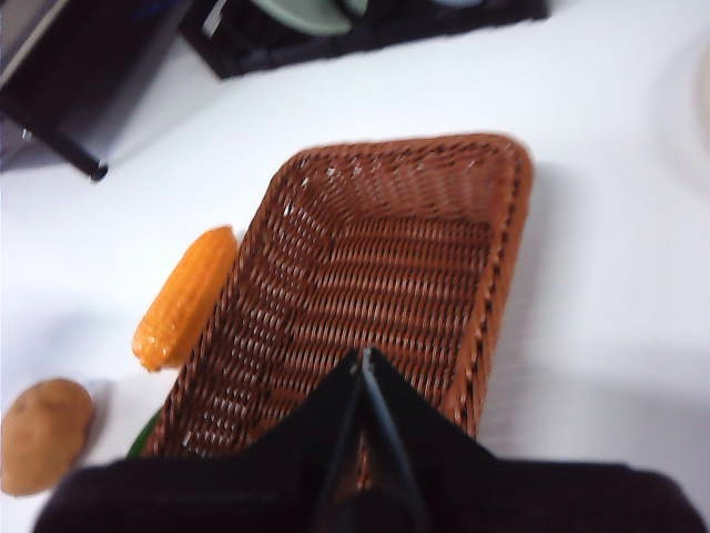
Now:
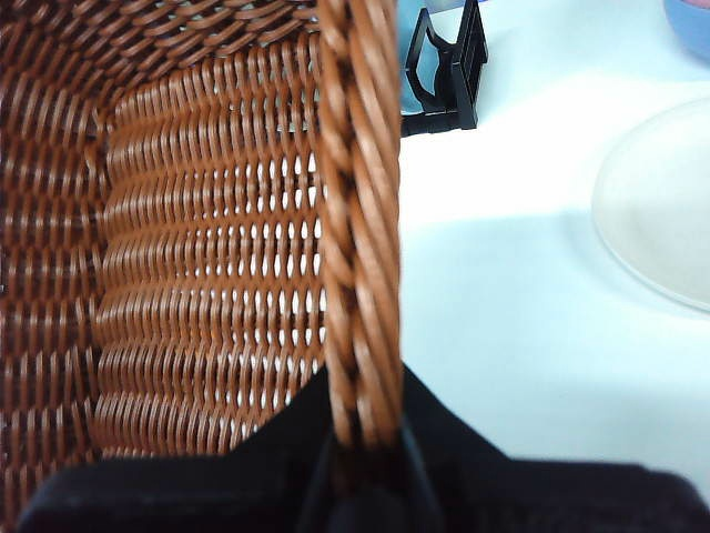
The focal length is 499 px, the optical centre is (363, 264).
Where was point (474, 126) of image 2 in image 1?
[549, 14]
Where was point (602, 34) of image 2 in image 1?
out of view
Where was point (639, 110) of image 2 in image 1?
out of view
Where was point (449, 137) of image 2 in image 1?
[518, 30]
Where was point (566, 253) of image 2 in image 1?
[657, 160]
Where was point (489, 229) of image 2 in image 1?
[560, 134]
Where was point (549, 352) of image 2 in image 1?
[627, 276]
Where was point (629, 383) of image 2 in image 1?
out of view
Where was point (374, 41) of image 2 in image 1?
moved
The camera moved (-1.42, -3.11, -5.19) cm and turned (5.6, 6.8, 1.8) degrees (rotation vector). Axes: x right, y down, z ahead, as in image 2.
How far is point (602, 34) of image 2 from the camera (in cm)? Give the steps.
Match in image 1: out of view, so can't triangulate
Estimated depth ≈ 53.7 cm
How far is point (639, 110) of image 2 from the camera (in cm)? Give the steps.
Match in image 1: out of view, so can't triangulate
Estimated depth ≈ 46.0 cm
